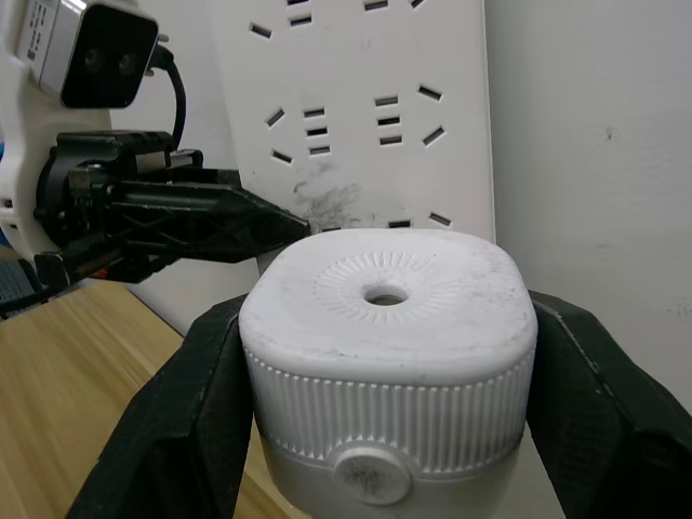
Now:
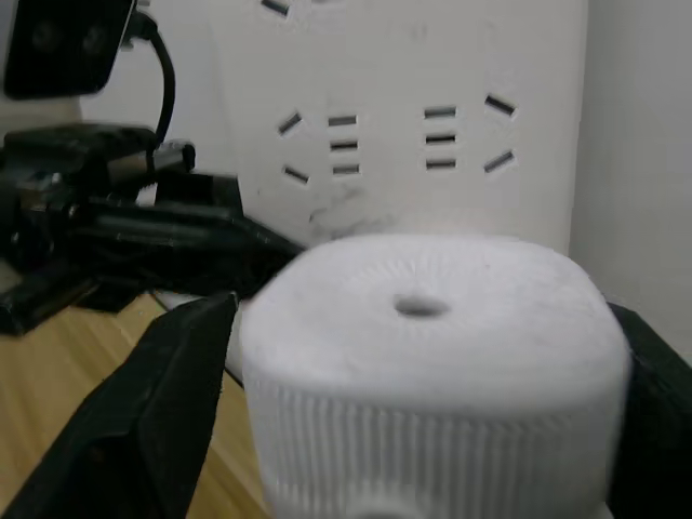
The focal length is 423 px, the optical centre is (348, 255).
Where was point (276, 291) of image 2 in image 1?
moved
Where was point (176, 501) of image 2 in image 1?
on the gripper
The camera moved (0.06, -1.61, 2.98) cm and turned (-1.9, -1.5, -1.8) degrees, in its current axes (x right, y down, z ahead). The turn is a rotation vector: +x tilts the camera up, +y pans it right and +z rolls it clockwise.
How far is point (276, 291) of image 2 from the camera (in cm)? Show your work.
Same point in image 1: it moved, so can't triangulate
Depth ≈ 8.1 cm
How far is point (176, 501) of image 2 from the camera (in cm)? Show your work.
Same point in image 1: it moves with the camera, so can't triangulate
Depth ≈ 6.5 cm
